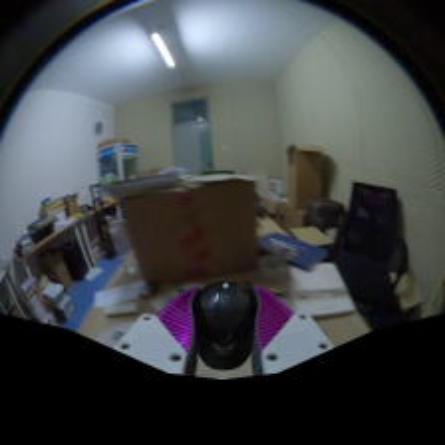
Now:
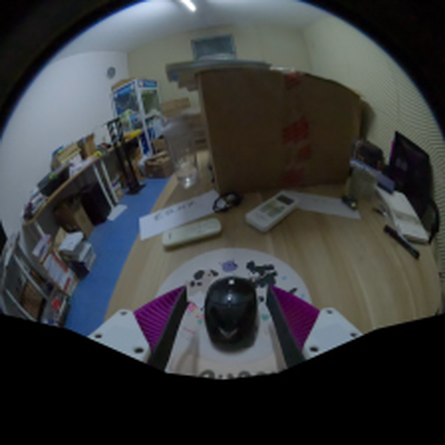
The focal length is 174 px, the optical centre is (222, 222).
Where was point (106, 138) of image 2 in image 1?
[88, 199]
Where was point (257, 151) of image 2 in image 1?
[164, 256]
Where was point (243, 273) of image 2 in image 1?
hidden
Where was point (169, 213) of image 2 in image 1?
[113, 292]
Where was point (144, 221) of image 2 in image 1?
[97, 295]
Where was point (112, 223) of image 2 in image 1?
[88, 283]
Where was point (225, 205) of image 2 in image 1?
[146, 293]
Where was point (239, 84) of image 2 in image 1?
[144, 208]
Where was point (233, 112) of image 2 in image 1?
[143, 229]
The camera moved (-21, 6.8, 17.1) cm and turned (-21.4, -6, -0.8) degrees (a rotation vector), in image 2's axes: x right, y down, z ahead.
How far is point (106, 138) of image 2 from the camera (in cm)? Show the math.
Match in image 1: (88, 199)
Lens distortion: too large to triangulate
Depth by eye: about 220.3 cm
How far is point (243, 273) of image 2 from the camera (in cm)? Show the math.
Match in image 1: hidden, so can't triangulate
Depth by eye: about 26.4 cm
